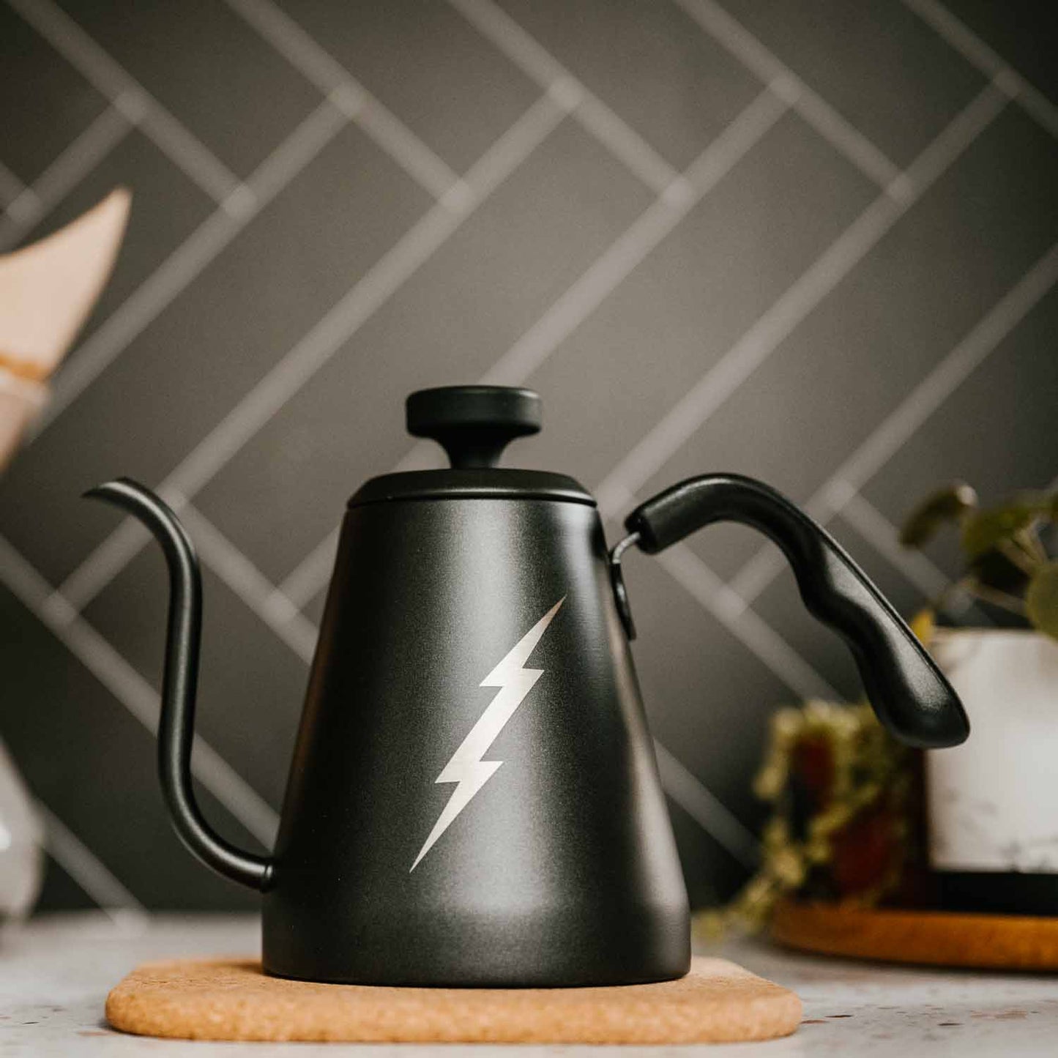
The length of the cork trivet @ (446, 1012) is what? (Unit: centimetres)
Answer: 20.2
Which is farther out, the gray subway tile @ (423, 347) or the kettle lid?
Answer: gray subway tile
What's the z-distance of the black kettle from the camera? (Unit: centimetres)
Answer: 59.7
